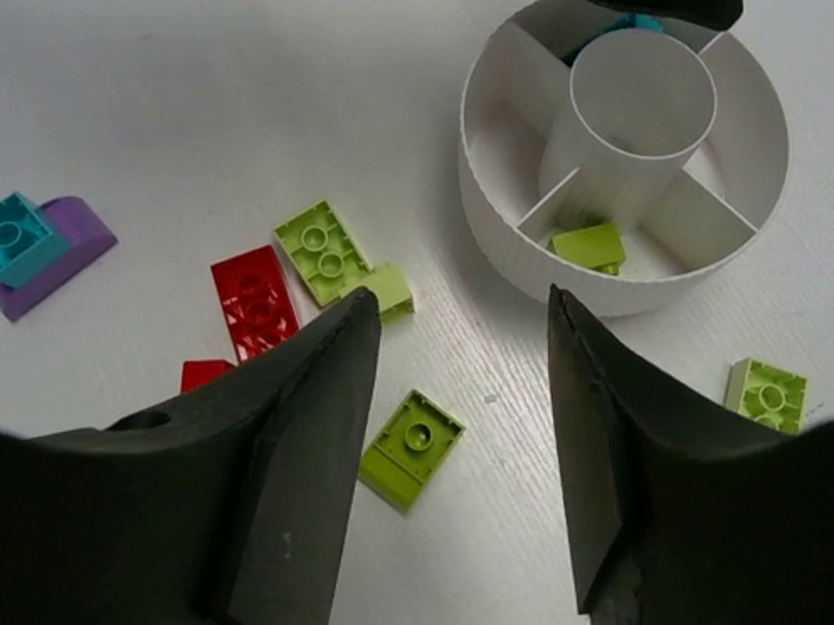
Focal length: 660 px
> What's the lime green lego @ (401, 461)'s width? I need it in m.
0.031 m
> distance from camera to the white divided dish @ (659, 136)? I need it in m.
0.322 m
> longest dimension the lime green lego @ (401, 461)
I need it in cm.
4.7 cm
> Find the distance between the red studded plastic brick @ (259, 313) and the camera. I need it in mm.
327 mm
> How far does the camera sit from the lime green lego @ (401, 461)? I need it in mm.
307 mm
